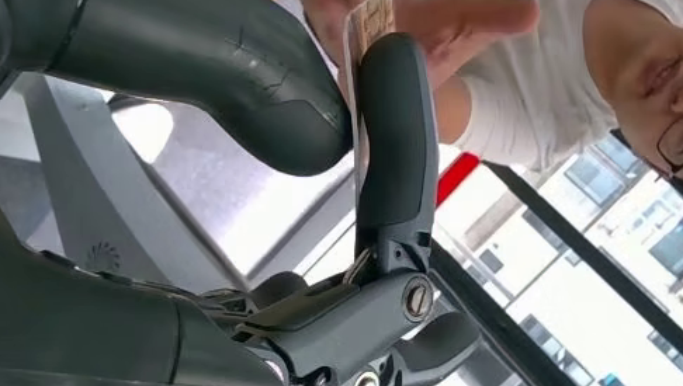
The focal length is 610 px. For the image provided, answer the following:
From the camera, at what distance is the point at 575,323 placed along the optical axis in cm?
335.3

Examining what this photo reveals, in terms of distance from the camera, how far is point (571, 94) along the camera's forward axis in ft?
2.64

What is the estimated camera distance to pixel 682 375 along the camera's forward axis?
307.0 cm

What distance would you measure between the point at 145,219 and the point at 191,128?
80.8 centimetres

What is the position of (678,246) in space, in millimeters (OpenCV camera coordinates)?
(1860, 294, 3252)

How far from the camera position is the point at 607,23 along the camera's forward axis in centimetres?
75.8

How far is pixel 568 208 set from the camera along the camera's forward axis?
351.9 cm

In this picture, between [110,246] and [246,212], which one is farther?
[246,212]

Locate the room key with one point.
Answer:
(371, 30)

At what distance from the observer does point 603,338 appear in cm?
327.3

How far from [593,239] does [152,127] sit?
101.37 inches

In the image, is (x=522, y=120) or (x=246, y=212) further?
(x=246, y=212)

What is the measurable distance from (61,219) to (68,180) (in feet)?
0.29

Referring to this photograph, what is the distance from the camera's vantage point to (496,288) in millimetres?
3629

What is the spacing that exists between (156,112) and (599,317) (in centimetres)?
261.1

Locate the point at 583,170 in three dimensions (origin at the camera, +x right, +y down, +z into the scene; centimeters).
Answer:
(144.0, -13.5, 352.0)

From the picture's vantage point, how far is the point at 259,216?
3.15m

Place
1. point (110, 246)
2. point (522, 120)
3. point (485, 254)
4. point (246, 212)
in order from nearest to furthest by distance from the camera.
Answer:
point (522, 120), point (110, 246), point (246, 212), point (485, 254)
